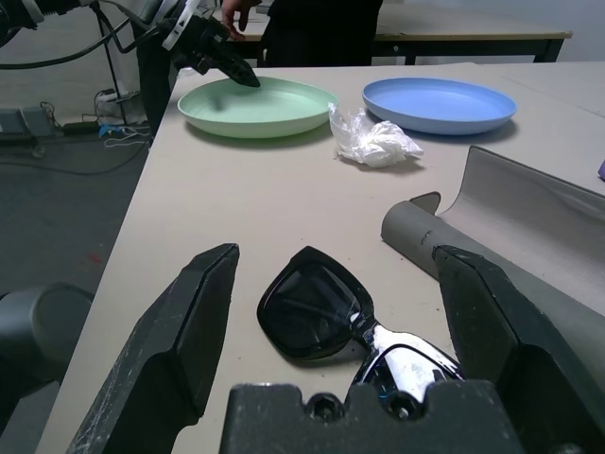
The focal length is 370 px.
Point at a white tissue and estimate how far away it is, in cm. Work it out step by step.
Pixel: (376, 146)
Endpoints: (330, 123), (410, 155)
Span in pixels = sqrt((410 - 330)**2 + (155 - 123)**2) = 86 px
True span ~ 7.9 cm
Depth = focal length * true span / span in pixels = 370 * 7.9 / 86 = 34.0 cm
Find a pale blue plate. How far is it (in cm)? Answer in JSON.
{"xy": [433, 106], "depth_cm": 49.1}
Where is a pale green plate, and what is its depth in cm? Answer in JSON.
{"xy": [223, 108], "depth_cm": 47.3}
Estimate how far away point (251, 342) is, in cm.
18.3
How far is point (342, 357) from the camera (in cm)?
17.9
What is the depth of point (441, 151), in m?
0.385
